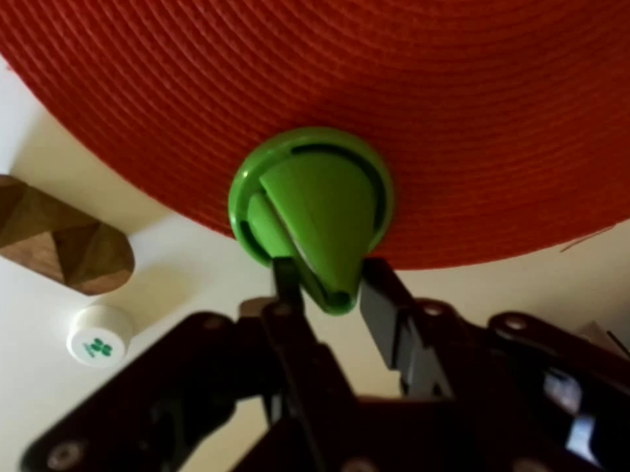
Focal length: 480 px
I need the width of the short white cylinder. (Unit: centimetres)
Roughly 3.1 cm.

What depth does the camera see the short white cylinder at in centimetres?
I'd say 23.6 cm.

The red round ribbed mat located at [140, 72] from the short white cylinder located at [97, 330], distance in centimetres?
That's roughly 12.5 cm.

depth from camera for the red round ribbed mat
(Unit: centimetres)
Estimated at 18.5 cm.

